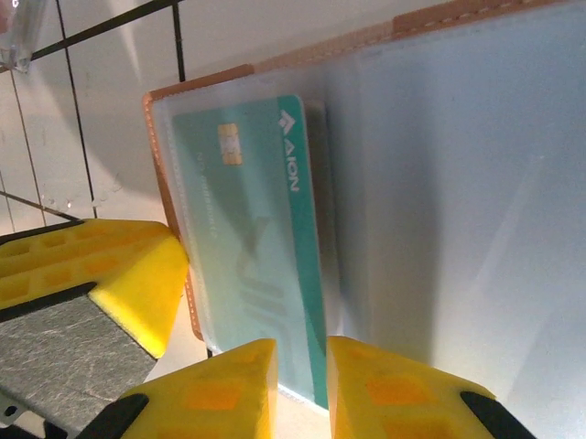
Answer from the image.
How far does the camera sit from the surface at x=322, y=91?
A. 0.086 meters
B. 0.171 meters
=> A
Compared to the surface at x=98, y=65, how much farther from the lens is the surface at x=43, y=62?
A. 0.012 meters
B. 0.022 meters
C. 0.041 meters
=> C
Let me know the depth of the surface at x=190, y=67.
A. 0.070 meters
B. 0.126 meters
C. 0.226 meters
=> B
